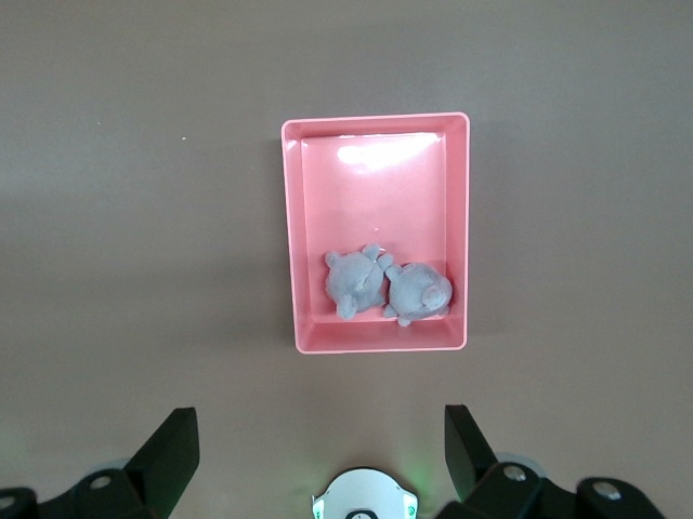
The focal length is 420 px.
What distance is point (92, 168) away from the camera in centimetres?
65.4

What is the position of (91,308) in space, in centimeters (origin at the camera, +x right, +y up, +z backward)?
(-43.4, -8.0, -70.1)

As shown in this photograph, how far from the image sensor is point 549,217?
64.6 cm

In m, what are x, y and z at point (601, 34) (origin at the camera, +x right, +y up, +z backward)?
(0.360, 0.325, -0.592)

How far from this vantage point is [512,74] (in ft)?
1.99

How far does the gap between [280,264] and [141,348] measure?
11.32 inches

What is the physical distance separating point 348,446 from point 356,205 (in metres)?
0.42

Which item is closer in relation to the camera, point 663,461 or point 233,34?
point 233,34

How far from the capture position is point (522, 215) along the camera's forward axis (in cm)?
64.6

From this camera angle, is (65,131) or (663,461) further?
(663,461)

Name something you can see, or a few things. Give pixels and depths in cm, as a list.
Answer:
- pink-red bin [374,344]: 61.1 cm

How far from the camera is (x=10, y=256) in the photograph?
2.255 ft

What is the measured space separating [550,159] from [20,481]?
3.558 feet

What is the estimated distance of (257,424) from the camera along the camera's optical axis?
0.73m

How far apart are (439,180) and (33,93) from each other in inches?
25.00

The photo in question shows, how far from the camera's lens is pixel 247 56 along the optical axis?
0.61 m

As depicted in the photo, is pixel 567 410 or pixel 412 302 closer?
pixel 412 302

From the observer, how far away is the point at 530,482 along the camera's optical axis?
0.10m
